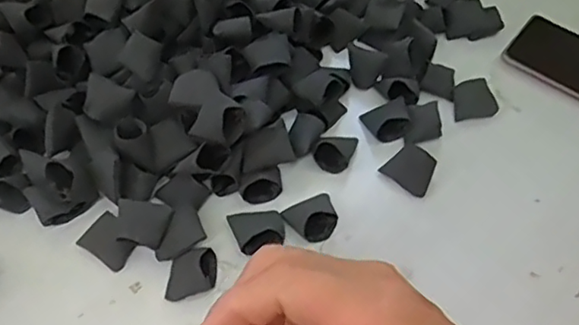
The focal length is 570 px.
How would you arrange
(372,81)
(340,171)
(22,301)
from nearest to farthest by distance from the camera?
(22,301), (340,171), (372,81)

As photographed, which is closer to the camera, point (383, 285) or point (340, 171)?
point (383, 285)

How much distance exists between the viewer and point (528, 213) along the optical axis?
478 millimetres

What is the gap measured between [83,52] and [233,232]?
0.722 ft

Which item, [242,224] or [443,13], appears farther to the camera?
[443,13]

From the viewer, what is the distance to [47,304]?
0.434 m

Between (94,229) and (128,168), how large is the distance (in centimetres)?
5.5

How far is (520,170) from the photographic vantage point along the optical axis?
19.90 inches

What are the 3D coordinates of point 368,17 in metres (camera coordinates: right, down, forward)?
(0.081, -0.149, 0.588)

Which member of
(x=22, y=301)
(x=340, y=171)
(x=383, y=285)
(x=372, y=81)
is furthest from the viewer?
(x=372, y=81)

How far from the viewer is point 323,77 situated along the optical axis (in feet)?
1.712

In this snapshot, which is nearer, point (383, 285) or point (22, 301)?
point (383, 285)

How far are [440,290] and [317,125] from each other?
16.7cm

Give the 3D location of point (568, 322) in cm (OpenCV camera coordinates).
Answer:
(20.6, 11.8, 42.4)

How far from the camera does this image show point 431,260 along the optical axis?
457mm

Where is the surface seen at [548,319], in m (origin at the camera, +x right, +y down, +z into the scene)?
(0.193, 0.117, 0.428)

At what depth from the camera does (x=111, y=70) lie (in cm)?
52.6

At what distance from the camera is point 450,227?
472mm

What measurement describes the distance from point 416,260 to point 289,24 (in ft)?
0.779

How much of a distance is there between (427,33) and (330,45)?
9.9 cm

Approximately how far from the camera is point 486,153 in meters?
0.512

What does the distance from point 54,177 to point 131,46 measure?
13.1 centimetres

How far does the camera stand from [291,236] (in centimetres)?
45.8
